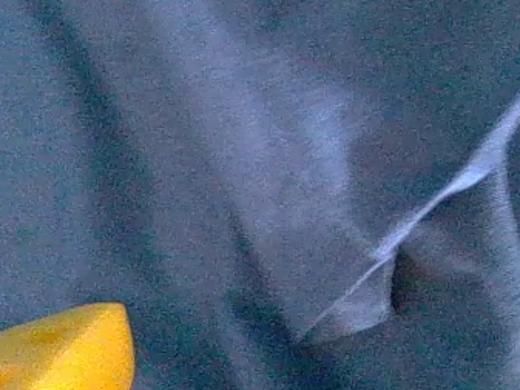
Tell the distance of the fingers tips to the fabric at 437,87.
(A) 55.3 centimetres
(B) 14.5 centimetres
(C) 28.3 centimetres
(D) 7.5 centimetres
(D)

